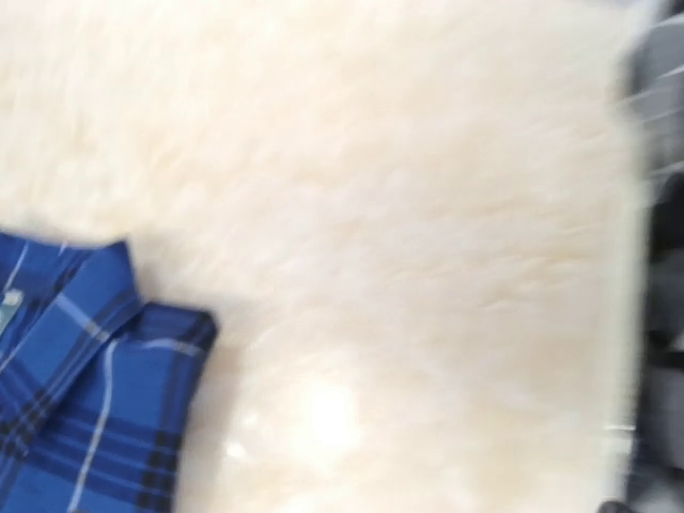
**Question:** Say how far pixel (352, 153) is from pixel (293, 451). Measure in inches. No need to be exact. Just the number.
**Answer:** 8

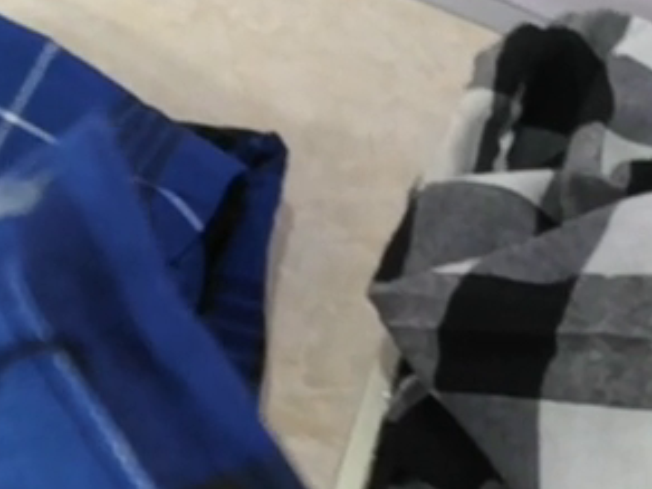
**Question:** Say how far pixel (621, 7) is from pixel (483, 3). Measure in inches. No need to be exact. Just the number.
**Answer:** 3

